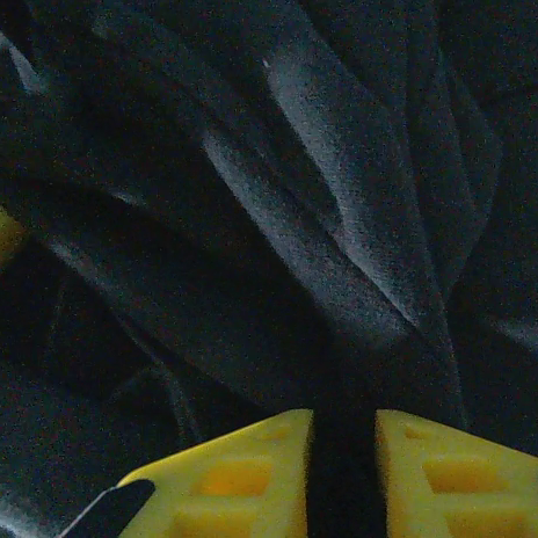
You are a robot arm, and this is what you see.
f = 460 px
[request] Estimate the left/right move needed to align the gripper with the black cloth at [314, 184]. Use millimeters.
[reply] left 6
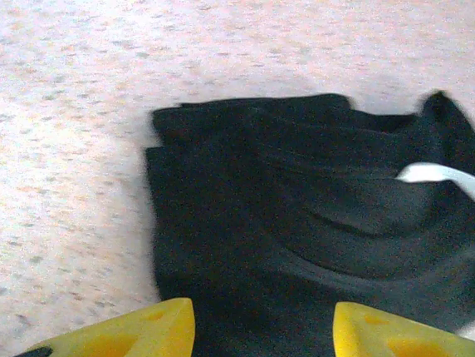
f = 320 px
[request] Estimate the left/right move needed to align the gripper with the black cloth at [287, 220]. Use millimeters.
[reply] right 10
